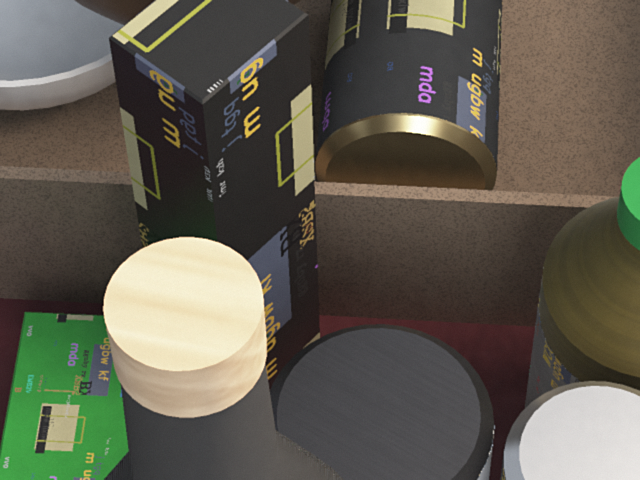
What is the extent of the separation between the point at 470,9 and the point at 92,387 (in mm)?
199

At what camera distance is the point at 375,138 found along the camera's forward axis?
0.699 metres

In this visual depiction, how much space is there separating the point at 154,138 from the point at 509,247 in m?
0.161

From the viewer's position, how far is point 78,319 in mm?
682

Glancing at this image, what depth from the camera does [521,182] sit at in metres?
0.758

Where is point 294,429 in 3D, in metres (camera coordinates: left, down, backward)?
(0.007, 0.054, -0.561)

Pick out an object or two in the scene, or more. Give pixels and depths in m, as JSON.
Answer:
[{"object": "box", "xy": [227, 144], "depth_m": 0.563}]

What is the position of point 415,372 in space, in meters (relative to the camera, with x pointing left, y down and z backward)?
(-0.028, 0.038, -0.571)

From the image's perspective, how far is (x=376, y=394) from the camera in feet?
1.862

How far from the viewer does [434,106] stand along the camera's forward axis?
0.697 metres

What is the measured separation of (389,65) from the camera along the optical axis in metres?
0.708

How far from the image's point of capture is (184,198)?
1.930ft

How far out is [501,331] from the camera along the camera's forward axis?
2.373 feet

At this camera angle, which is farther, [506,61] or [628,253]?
[506,61]

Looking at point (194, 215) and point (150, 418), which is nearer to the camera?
point (150, 418)

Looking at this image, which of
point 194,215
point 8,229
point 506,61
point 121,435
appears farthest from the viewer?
point 506,61

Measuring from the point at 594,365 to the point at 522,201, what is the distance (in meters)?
0.090

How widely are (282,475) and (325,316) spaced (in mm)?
305
